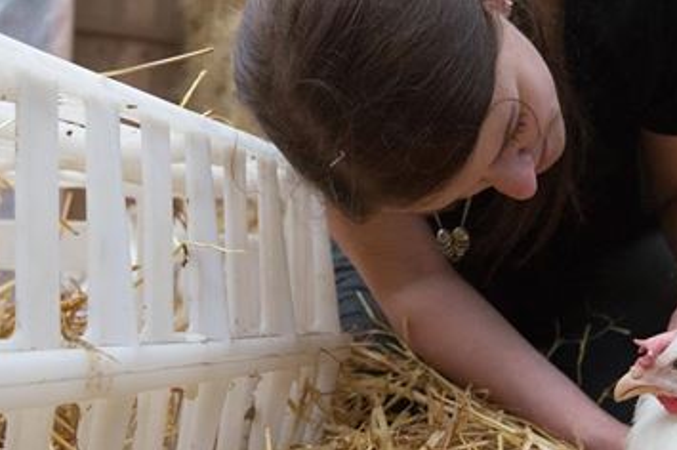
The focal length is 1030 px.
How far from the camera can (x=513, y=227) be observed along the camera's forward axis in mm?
1244

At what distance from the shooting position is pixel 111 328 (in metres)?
0.78

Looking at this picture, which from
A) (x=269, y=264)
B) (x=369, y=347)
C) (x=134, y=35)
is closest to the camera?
(x=269, y=264)

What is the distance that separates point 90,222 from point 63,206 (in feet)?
1.84

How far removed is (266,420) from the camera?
1.07 m

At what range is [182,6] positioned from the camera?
450 cm

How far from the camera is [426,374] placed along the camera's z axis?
120 centimetres

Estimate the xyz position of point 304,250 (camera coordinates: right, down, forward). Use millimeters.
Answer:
(-40, 30, 1223)

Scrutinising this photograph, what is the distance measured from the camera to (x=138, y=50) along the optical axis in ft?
14.7

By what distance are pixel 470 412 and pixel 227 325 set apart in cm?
30

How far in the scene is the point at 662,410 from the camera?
3.26 feet

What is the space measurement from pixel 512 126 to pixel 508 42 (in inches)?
2.9

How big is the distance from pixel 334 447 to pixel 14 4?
2.07 meters

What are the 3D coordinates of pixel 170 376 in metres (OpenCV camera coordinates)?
(-0.13, 0.12, 0.84)

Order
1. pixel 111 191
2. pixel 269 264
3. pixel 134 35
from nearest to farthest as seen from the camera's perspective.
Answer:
pixel 111 191 → pixel 269 264 → pixel 134 35

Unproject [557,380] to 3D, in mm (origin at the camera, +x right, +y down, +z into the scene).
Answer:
(238, 168, 1111)

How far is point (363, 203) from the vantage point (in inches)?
37.5

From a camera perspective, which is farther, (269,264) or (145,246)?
(269,264)

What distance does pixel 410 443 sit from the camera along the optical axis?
1.07 m

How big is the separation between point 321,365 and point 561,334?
39 centimetres

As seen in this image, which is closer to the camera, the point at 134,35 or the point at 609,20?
the point at 609,20

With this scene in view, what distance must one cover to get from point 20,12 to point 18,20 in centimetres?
3

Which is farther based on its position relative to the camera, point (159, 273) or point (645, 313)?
point (645, 313)
